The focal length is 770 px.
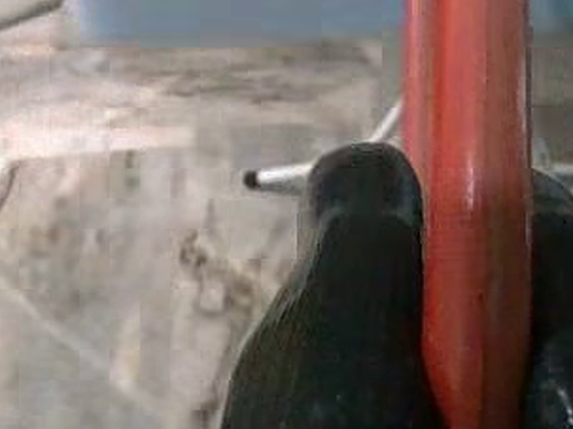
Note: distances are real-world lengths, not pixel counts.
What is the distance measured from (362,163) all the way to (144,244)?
1092 millimetres

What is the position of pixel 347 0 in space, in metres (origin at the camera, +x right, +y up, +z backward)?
(0.026, 0.094, -0.329)

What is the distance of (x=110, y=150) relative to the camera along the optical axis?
51.49 inches

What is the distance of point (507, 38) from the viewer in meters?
0.064

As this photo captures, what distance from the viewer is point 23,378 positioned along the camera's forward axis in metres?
1.006

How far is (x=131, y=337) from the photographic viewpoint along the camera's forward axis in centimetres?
104.7

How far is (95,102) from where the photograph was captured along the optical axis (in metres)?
1.396

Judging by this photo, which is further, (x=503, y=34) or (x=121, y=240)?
(x=121, y=240)

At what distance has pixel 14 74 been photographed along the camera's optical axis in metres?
1.459

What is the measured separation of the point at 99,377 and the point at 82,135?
1.587ft

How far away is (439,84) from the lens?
0.067 m

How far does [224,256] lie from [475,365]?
1.088 metres

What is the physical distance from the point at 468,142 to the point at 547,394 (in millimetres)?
21

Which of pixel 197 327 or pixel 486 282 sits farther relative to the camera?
pixel 197 327

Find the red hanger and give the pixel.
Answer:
(469, 61)

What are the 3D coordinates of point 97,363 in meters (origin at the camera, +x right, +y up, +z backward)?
(-0.232, -0.183, -1.020)

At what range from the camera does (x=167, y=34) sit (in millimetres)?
338
